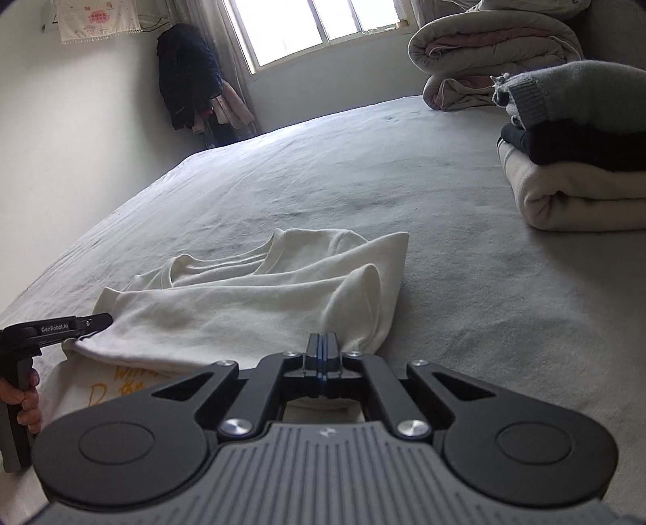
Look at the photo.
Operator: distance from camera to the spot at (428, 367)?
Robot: About 8.7 cm
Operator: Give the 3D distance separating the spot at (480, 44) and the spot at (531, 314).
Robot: About 76.6 cm
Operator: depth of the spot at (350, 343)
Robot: About 13.8 cm
